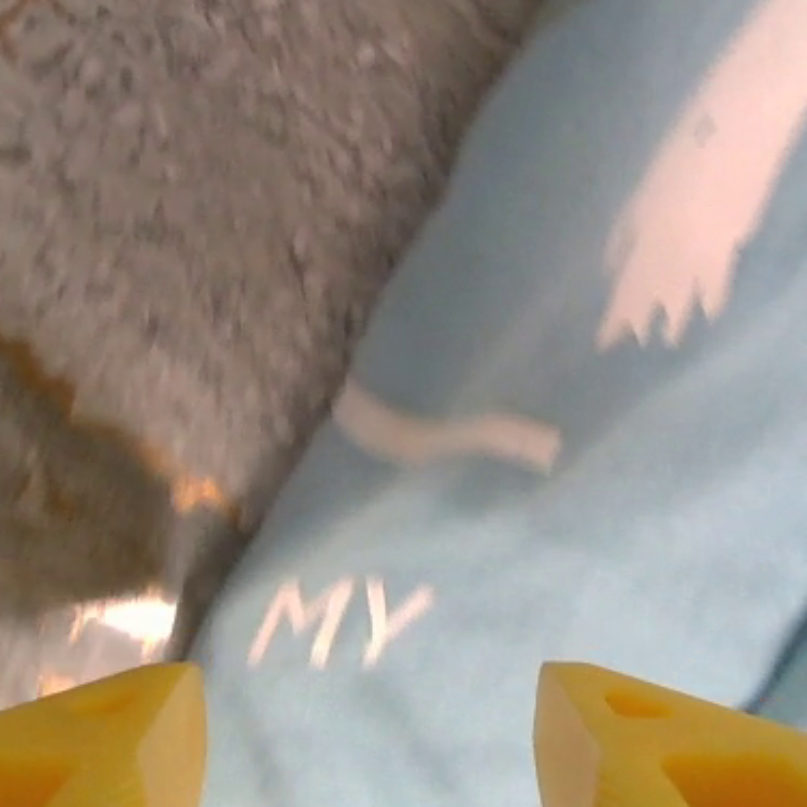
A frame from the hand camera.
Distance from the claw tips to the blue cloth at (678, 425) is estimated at 58 mm.
